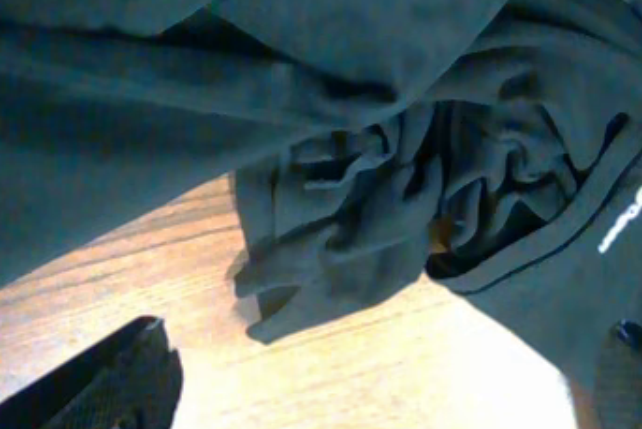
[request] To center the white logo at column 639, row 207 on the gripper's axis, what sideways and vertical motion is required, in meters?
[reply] Right: 0.118 meters, then down: 0.081 meters.
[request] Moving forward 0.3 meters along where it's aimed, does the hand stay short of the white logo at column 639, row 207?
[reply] Nope.
